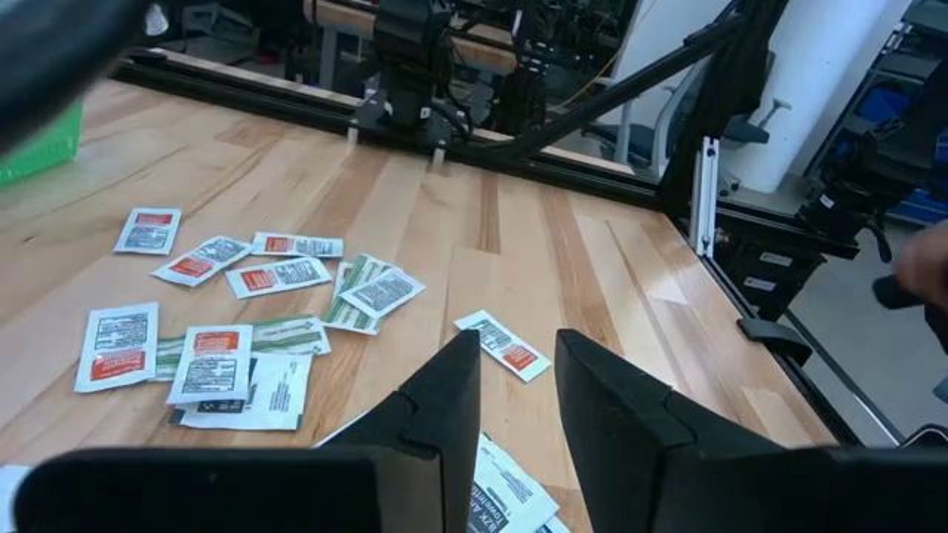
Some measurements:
Query: Where is the packets at (222, 344) left-right relative to the gripper fingers, and how far? Reply in plain English.
Result: Estimate: 15.0 cm to the left.
Query: How far in the gripper's pointing direction does the packets at (222, 344) lie beyond the fingertips? Reply in plain English.
Result: Around 13.5 cm to go.
